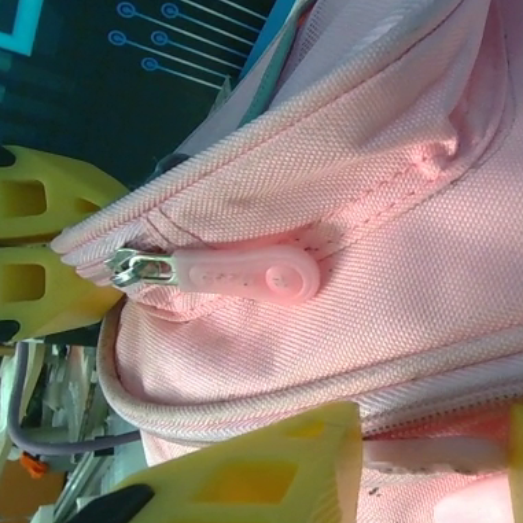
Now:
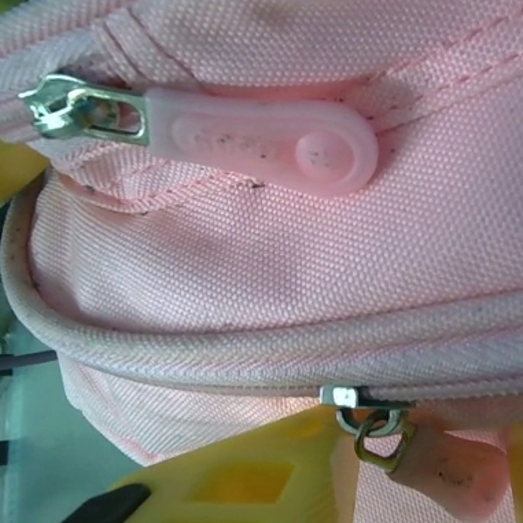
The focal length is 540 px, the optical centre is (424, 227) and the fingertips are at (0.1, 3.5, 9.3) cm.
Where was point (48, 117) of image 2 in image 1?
[120, 274]
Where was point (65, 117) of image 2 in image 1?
[129, 273]
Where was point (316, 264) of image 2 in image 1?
[285, 349]
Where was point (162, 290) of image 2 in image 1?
[193, 374]
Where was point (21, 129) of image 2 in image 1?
[106, 279]
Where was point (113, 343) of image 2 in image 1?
[162, 413]
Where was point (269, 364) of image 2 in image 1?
[256, 420]
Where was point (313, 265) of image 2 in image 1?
[283, 350]
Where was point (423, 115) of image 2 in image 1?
[346, 246]
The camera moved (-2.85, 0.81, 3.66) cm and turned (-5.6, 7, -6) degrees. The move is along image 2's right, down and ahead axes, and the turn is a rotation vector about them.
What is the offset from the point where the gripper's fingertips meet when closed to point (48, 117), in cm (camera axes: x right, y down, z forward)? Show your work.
Match in image 1: (120, 274)
Lens distortion: small
With the camera's turn undone = (120, 274) rotated by (5.6, -7, 6) degrees = (26, 185)
Disparity in y = 185 - 117 = 68 px
Pixels from centre = 185 - 227 = -42 px
Depth = (focal length × move down - pixels from centre × move ahead) / disparity = (540 × 0.81 - (-42) × 3.66) / 68 = (437.4 - (-153.72)) / 68 = 591.12 / 68 = 8.7 cm
Right of the camera = (x - centre x) × depth / focal length = (48 - 424) × 8.7 / 540 = -6.1 cm
Down from the camera = (y - centre y) × depth / focal length = (117 - 227) × 8.7 / 540 = -1.8 cm
Offset = (right, down, depth) - fingertips = (-6.1, -1.8, 8.7) - (0.1, 3.5, 9.3) = (-6.2, -5.3, -0.6) cm
Between the fingers? no
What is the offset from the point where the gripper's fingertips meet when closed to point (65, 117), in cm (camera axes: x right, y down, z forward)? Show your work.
Match in image 1: (129, 273)
Lens distortion: small
With the camera's turn undone = (129, 273) rotated by (5.6, -7, 6) degrees = (36, 185)
Disparity in y = 185 - 117 = 68 px
Pixels from centre = 185 - 227 = -42 px
Depth = (focal length × move down - pixels from centre × move ahead) / disparity = (540 × 0.81 - (-42) × 3.66) / 68 = (437.4 - (-153.72)) / 68 = 591.12 / 68 = 8.7 cm
Right of the camera = (x - centre x) × depth / focal length = (65 - 424) × 8.7 / 540 = -5.8 cm
Down from the camera = (y - centre y) × depth / focal length = (117 - 227) × 8.7 / 540 = -1.8 cm
Offset = (right, down, depth) - fingertips = (-5.8, -1.8, 8.7) - (0.1, 3.5, 9.3) = (-5.9, -5.3, -0.6) cm
Between the fingers? no
